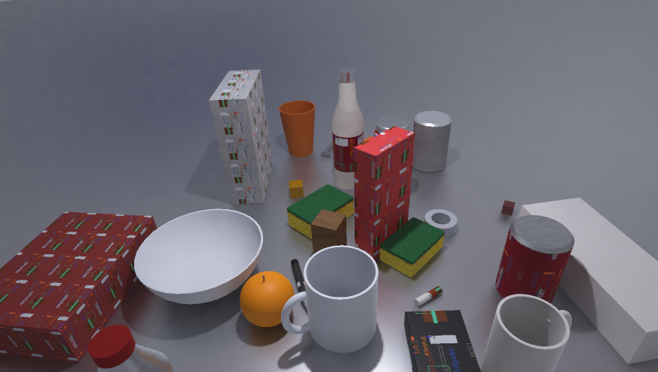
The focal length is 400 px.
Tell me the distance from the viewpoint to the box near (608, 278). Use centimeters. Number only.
50.1
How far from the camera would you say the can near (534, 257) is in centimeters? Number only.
48.7
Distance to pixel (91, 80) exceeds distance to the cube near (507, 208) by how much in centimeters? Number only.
78.5
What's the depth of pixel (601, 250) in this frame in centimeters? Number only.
54.3
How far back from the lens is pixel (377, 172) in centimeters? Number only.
54.1
